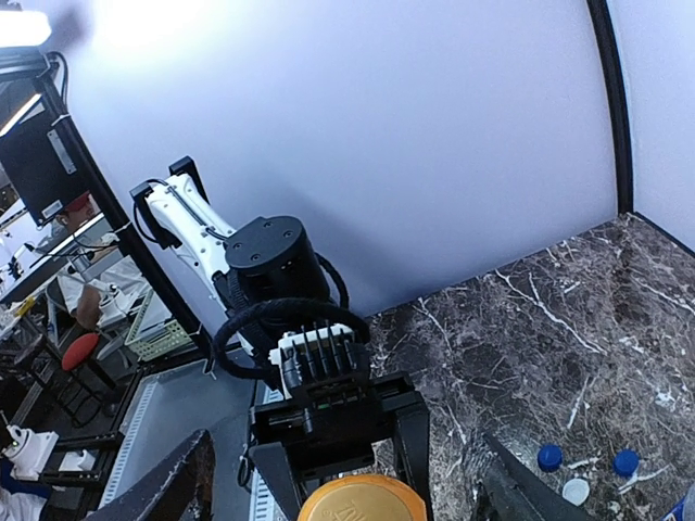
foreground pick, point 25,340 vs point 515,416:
point 515,416
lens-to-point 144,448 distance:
24.7 inches
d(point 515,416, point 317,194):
18.8 inches
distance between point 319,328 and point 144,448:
27.7 inches
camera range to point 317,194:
25.6 inches
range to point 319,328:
6.3 inches
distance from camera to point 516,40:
20.6 inches
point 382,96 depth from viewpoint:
22.5 inches
